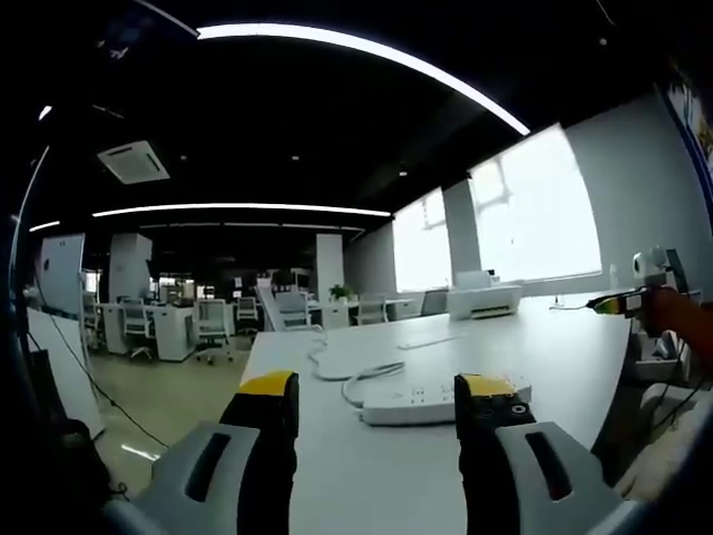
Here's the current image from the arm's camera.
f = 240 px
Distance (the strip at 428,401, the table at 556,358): 0.34 meters
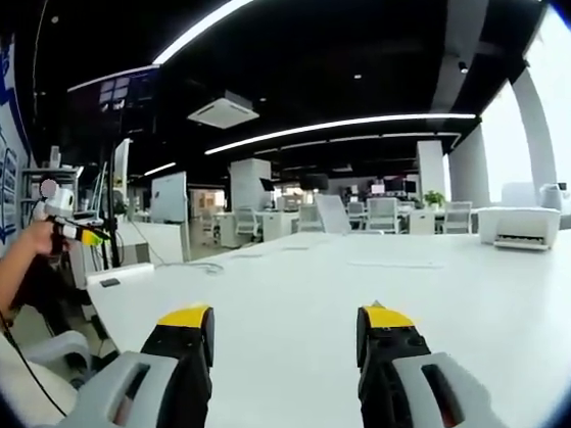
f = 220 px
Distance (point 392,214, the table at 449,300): 2.87 meters
